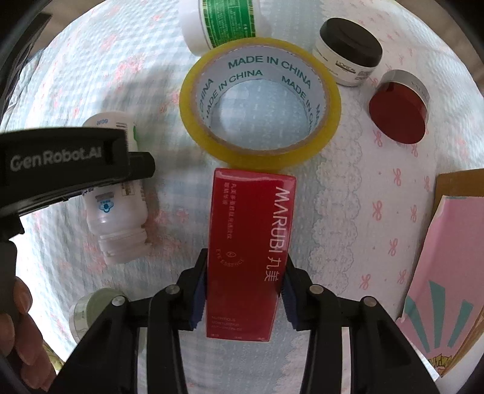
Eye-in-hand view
If the robot picked up the red box at (251, 218), would it need to carry it left or right to reach the white bottle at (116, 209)? Format: JSON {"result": "left"}
Tell me the move, in the camera's own directions (left/right, up/down, forward/back), that brings the red box at (251, 218) to where the yellow tape roll at (246, 59) is. In centimetres, please. Use signs: + is right and down and forward. Format: JSON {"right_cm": -0.2, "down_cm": -10.4, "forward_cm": 0.7}
Image question: is the yellow tape roll up or down from the white bottle? Format: JSON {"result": "up"}
Is the red box at (251, 218) less than 1.9 centimetres in width? Format: JSON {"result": false}
